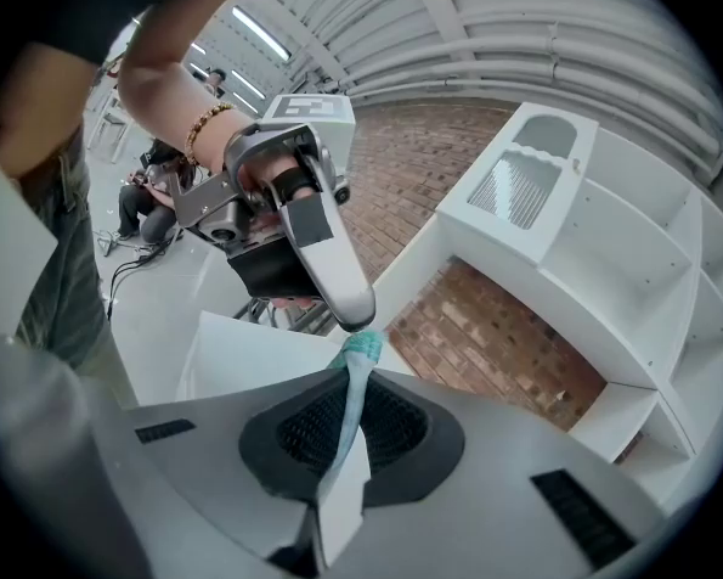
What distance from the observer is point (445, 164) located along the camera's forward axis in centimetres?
85.6

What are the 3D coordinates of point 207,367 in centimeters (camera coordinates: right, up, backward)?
(-24.9, -13.1, -23.3)

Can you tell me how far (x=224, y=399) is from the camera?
0.055 metres

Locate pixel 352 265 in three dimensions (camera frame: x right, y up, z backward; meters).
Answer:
(-0.004, 0.012, -0.095)

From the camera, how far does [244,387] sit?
26.0cm

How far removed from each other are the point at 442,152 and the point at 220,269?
166.3 cm

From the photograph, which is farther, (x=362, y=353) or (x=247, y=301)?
(x=247, y=301)

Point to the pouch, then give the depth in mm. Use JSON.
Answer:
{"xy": [355, 398], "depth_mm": 93}

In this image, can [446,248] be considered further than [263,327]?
Yes

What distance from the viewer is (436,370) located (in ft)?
2.069

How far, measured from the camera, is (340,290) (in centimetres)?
9.4

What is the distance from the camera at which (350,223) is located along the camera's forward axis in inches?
45.22

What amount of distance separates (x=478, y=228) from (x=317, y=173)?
425 millimetres

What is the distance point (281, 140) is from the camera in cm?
8.5

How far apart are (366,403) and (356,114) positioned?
279.7 cm

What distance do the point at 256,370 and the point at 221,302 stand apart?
3.814 ft

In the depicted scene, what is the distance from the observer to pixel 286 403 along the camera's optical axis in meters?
0.061

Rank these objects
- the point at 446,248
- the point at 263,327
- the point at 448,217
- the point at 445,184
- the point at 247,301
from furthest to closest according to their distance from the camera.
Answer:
the point at 247,301 → the point at 445,184 → the point at 446,248 → the point at 448,217 → the point at 263,327
